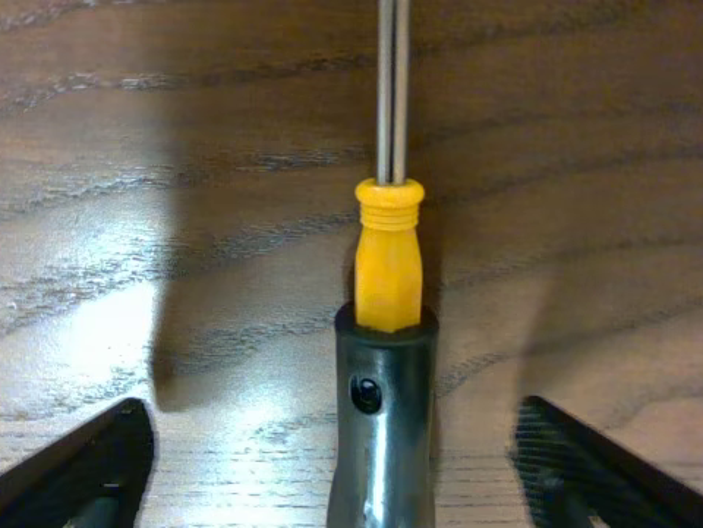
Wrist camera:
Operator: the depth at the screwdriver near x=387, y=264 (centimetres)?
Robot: 7.6 cm
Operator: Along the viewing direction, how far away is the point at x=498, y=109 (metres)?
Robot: 0.079 m
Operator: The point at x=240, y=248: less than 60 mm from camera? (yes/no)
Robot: no
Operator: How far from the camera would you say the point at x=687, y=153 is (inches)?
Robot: 3.3 in
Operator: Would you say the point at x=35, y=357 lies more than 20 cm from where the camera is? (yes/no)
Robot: no
